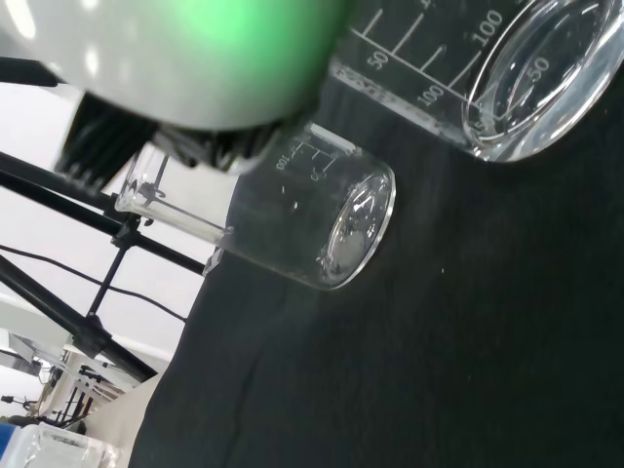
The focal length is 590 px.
(1) From where the camera is, is pixel x=227, y=433 the more distant one compared to pixel x=53, y=408?
Solution: No
(2) Pixel x=21, y=382 — depth in mm?
Solution: About 4838 mm
(3) How far is pixel x=322, y=222 beyond pixel x=565, y=113 as seen from the camera in mm?
Solution: About 105 mm
(4) depth check: pixel x=366, y=265 vs pixel x=11, y=104, which is farther
Solution: Pixel x=11, y=104
